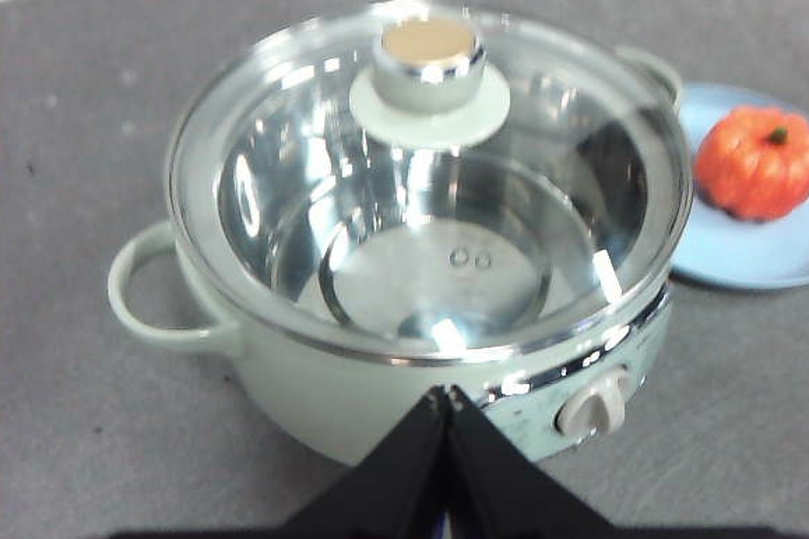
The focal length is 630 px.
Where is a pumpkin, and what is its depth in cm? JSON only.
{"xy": [762, 155], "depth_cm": 41.9}
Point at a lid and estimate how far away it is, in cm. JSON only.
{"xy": [352, 221], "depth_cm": 39.1}
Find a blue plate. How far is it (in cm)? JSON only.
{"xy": [802, 249], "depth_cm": 43.4}
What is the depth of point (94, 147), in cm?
50.3
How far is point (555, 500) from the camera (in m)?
0.09
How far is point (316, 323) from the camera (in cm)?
23.9
